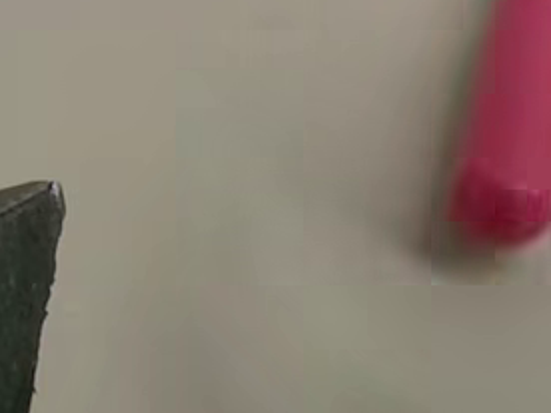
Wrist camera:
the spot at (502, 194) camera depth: 0.14 meters
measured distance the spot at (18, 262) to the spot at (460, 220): 0.09 meters
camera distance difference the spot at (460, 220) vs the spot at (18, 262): 0.07 meters
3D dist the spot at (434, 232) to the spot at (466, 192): 0.01 meters
